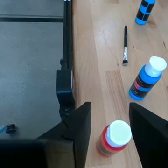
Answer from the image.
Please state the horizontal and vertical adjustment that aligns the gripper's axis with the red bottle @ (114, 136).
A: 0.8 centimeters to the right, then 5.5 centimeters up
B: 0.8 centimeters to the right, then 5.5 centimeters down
B

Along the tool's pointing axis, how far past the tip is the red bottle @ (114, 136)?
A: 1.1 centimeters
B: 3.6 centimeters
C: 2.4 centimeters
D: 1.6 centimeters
B

